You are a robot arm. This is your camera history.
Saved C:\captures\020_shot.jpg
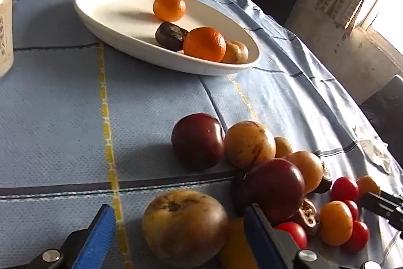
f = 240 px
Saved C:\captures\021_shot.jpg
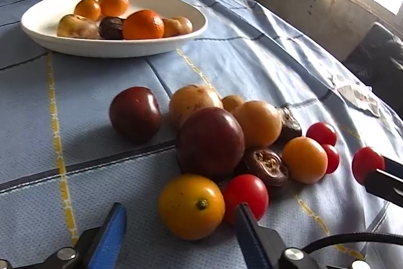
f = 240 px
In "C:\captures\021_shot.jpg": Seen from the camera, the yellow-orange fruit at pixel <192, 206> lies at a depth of 12 cm.
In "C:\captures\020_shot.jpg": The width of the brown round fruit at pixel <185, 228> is 4 cm.
